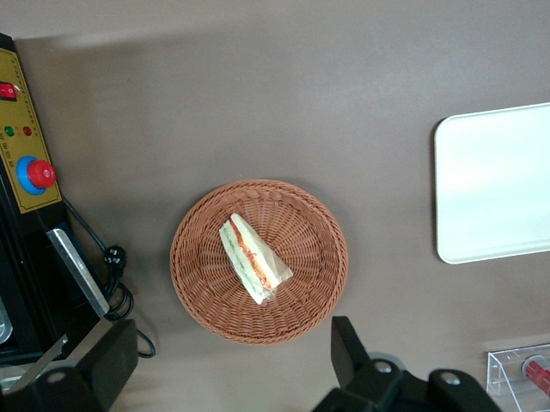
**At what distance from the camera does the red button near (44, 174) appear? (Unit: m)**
Close to 0.486 m.

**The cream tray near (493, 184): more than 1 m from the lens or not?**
nope

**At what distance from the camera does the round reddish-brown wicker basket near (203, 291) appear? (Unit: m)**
That's 0.590 m.

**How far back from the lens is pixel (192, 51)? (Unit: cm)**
It's roughly 52.0 cm from the lens.

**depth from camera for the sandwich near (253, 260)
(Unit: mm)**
501 mm.

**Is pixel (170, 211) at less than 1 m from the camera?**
yep

